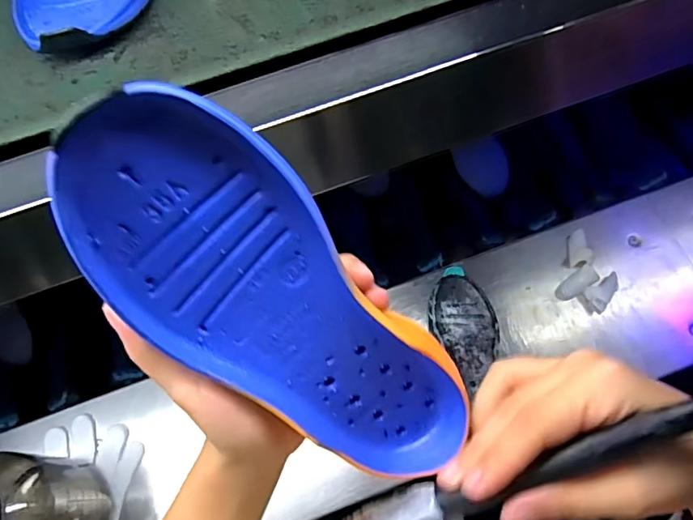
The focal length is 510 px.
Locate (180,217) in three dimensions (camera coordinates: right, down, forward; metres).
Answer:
(-0.067, -0.017, 0.205)

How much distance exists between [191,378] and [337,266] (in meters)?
0.082

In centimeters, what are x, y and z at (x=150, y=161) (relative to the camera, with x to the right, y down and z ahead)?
(-7.4, -3.7, 19.1)

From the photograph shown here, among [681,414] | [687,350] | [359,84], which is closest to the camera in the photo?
[681,414]

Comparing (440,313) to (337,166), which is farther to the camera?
(337,166)

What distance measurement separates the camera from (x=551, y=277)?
0.714 meters

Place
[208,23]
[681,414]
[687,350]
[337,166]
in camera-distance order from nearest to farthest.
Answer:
[681,414] < [208,23] < [687,350] < [337,166]

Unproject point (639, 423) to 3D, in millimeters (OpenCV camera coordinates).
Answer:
(114, 64, 198)

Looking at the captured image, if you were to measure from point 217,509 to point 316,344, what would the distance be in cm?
10.0

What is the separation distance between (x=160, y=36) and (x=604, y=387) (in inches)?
13.92

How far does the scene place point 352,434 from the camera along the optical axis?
0.904ft

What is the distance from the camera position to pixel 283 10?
36.5cm

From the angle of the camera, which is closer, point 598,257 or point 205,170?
point 205,170

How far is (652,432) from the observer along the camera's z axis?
7.71 inches

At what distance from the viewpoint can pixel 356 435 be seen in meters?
0.277

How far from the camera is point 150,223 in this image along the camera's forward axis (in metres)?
0.201

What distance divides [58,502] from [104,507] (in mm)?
95

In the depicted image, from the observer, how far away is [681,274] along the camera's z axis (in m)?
0.710

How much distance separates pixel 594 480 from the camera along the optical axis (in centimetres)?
20.7

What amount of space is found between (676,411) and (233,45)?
1.091ft

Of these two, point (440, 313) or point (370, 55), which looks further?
point (440, 313)

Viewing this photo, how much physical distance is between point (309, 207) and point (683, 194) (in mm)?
744

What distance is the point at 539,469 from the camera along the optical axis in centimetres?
21.1
